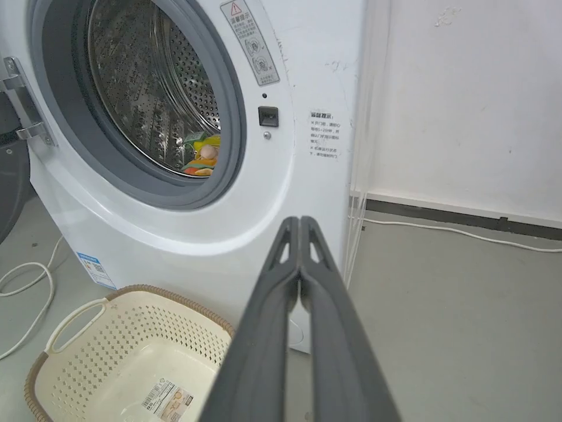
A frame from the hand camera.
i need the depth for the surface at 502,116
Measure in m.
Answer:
I'd say 0.658 m.
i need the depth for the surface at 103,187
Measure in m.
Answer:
I'd say 0.515 m.
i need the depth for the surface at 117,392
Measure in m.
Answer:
I'd say 0.544 m.
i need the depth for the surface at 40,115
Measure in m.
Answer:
I'd say 0.464 m.
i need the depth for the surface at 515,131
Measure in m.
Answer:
I'd say 0.664 m.
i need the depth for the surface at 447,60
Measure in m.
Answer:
I'd say 0.637 m.
